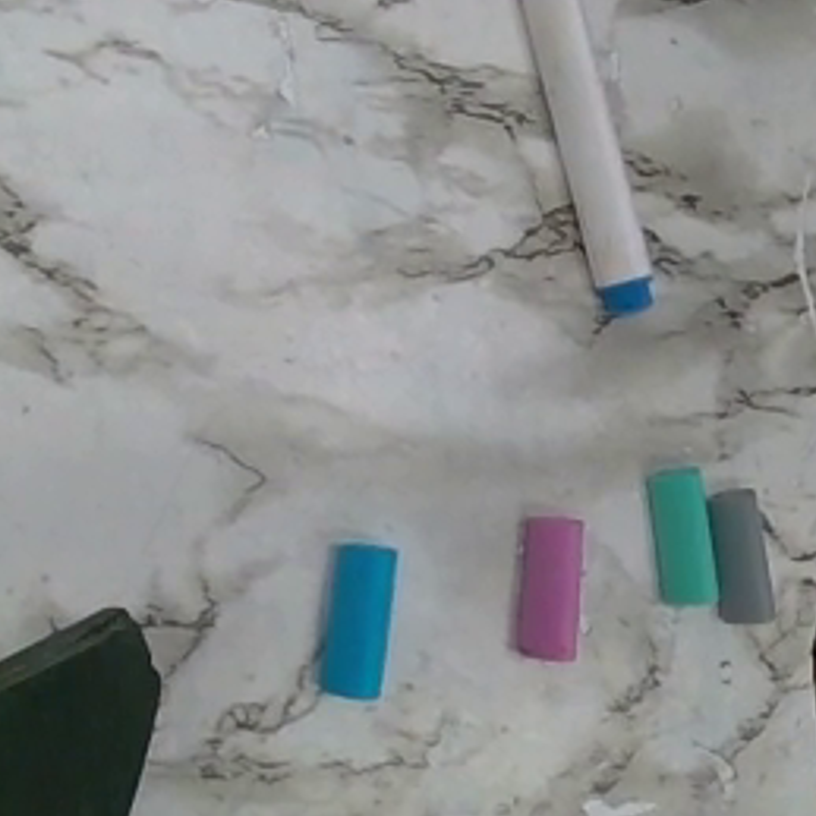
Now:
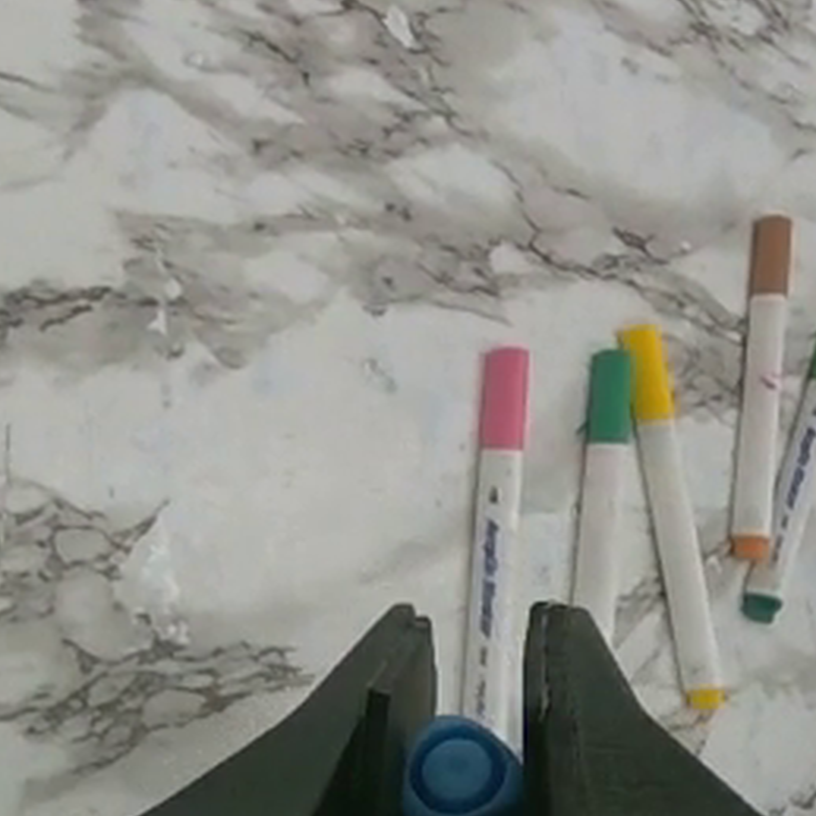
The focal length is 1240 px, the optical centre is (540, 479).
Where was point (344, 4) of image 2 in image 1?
out of view
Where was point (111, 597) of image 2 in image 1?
out of view
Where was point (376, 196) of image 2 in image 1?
out of view
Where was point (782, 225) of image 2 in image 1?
out of view
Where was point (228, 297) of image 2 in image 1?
out of view
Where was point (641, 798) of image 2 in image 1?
on the gripper
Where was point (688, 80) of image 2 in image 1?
out of view
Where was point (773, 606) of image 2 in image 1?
out of view
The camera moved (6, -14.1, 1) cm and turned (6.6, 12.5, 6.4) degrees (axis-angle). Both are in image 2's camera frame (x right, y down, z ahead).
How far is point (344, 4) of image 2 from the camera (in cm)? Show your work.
Match in image 1: out of view, so can't triangulate
Depth by eye ≈ 34.5 cm
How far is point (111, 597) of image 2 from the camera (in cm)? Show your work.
Match in image 1: out of view, so can't triangulate
Depth by eye ≈ 28.7 cm
